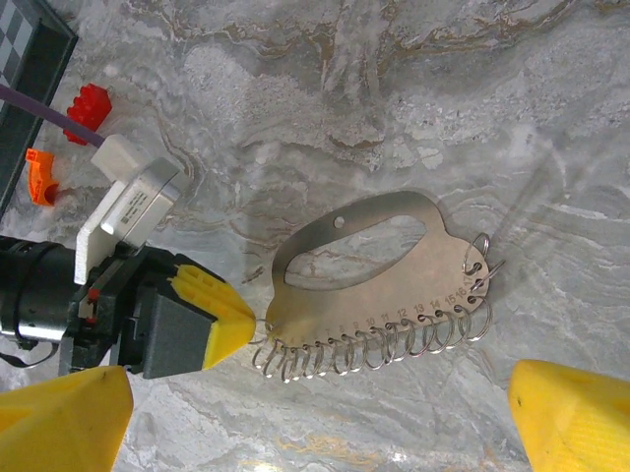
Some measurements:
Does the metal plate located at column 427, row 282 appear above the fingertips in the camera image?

Yes

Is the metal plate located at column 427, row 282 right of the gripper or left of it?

Right

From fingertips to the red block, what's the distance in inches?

About 17.3 inches

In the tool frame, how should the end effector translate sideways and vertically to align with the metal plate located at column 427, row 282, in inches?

Right 2.4 inches, then down 1.7 inches

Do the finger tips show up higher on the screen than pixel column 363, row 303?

No

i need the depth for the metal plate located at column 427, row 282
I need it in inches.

About 8.4 inches

